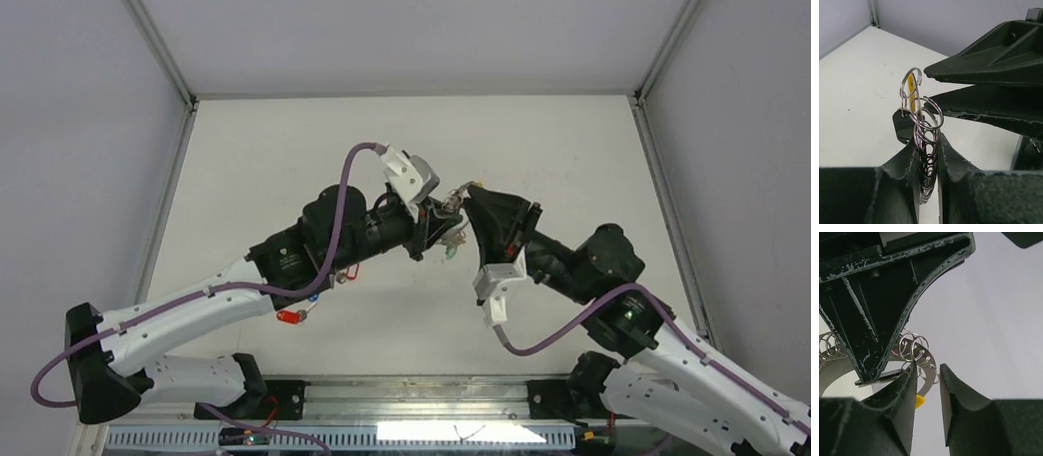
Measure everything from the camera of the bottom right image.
- Depth estimate for point (906, 430), please. Answer in cm. Number only.
= 7.7
- how much behind point (855, 315) is point (854, 395)
Answer in cm. Number only.
= 49.1
- Is the camera closer to point (933, 382) than to point (910, 304)?
= nope
- What distance is there between point (907, 350) and point (854, 395), in cm? Number only.
= 55.0
- Depth reading at point (907, 350), in cm? Number only.
= 14.5
- What's the depth to point (830, 374), in cm? Number only.
= 15.2
